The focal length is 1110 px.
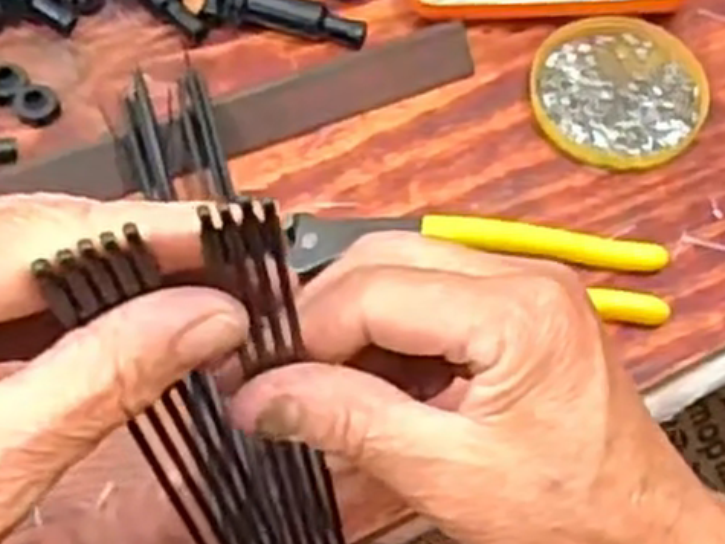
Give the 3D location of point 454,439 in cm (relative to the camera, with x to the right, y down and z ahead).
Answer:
(2.3, 4.2, 27.8)

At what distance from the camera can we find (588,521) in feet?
0.89

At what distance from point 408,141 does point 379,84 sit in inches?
1.33

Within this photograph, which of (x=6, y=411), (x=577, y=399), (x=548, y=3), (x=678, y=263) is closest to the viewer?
(x=6, y=411)

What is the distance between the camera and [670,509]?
0.28 metres

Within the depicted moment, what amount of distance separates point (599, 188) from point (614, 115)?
0.04m

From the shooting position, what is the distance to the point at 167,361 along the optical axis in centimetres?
24.4

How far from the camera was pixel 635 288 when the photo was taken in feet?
1.58

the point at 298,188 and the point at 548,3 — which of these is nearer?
the point at 298,188

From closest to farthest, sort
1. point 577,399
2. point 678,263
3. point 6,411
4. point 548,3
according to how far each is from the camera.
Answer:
point 6,411, point 577,399, point 678,263, point 548,3

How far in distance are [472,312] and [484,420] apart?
27mm

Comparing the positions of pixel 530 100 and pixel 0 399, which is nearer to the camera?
pixel 0 399

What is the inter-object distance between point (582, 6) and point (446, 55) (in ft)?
0.26

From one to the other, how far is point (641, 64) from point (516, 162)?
90 millimetres

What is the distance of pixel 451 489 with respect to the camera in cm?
27.5

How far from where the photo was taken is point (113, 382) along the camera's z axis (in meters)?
0.24

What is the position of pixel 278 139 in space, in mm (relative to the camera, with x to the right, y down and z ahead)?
(-38, -61, 514)

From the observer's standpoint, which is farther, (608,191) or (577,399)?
(608,191)

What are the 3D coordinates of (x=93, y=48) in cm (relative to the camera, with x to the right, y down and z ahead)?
(-12.9, -10.8, 54.4)

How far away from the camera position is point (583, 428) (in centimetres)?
27.4

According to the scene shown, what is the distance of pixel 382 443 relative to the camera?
0.28 metres

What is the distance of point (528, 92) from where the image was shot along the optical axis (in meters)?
0.52

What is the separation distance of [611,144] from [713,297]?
88 millimetres
